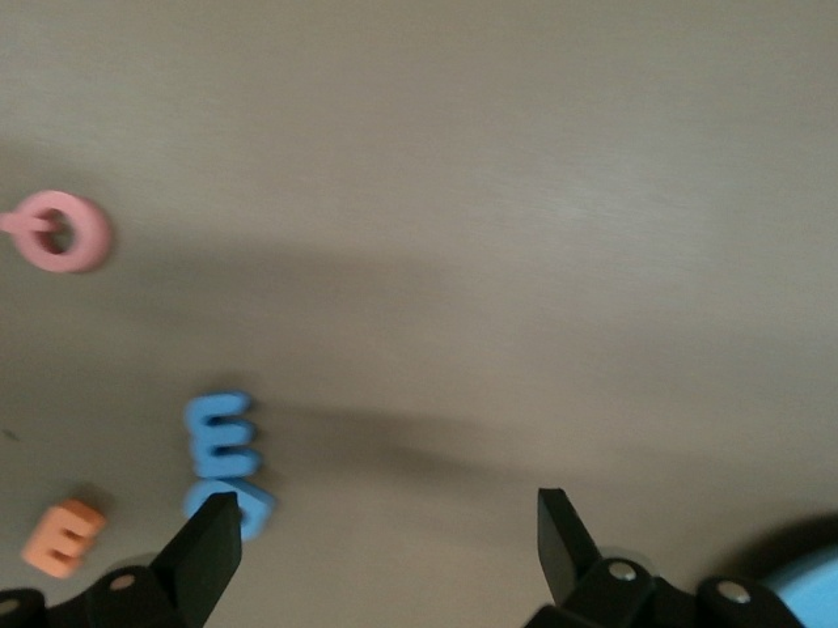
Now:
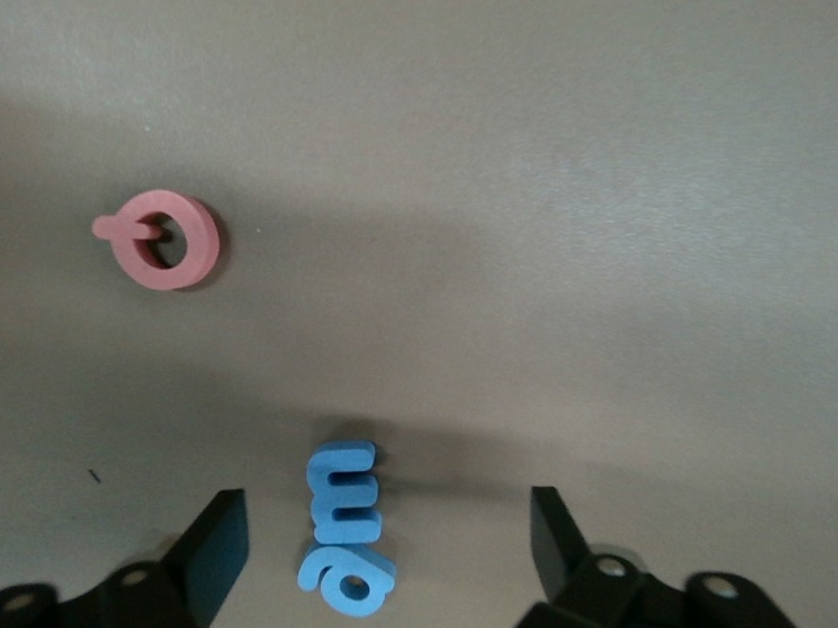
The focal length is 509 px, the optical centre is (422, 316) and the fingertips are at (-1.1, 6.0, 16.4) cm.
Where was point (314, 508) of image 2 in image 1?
[193, 447]
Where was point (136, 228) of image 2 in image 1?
[34, 222]
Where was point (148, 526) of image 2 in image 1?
[60, 477]
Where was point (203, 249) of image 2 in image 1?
[92, 239]
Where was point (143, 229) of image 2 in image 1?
[40, 223]
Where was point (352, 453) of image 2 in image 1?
[225, 400]
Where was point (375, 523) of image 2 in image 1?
[249, 460]
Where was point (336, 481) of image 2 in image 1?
[211, 424]
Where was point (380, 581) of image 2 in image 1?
[258, 510]
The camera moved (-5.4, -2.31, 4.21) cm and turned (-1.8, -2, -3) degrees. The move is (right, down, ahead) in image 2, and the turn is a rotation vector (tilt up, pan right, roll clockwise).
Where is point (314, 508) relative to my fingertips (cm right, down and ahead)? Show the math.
Match in image 1: (193, 447)
Lens distortion: small
Without the rotation = (193, 447) rotated by (1.8, 2, 3) degrees = (210, 417)
Parallax in x = 210 - 314 = -104 px
Pixels from centre = 210 - 422 = -212 px
Depth = (focal length * move right - pixels from centre * move ahead) / parallax = (509 * (-5.4) - (-212) * 4.21) / (-104) = (-2748.6 - (-892.52)) / (-104) = -1856.08 / (-104) = 17.8 cm
Right of the camera = (x - centre x) * depth / focal length = (314 - 422) * 17.8 / 509 = -3.8 cm
Down from the camera = (y - centre y) * depth / focal length = (508 - 316) * 17.8 / 509 = 6.7 cm
Offset = (right, down, depth) - fingertips = (-3.8, 6.7, 17.8) - (-1.1, 6.0, 16.4) = (-2.7, 0.7, 1.4) cm
Between the fingers? maybe
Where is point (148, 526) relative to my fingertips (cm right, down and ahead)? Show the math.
Match in image 1: (60, 477)
Lens distortion: small
Without the rotation = (60, 477) rotated by (1.8, 2, 3) degrees = (82, 438)
Parallax in y = 438 - 526 = -88 px
Pixels from centre = 438 - 316 = 122 px
Depth = (focal length * move down - pixels from centre * move ahead) / parallax = (509 * (-2.31) - 122 * 4.21) / (-88) = (-1175.79 - 513.62) / (-88) = -1689.41 / (-88) = 19.2 cm
Right of the camera: about -10.5 cm
Down from the camera: about 8.1 cm
Offset = (right, down, depth) - fingertips = (-10.5, 8.1, 19.2) - (-1.1, 6.0, 16.4) = (-9.4, 2.1, 2.8) cm
Between the fingers? no
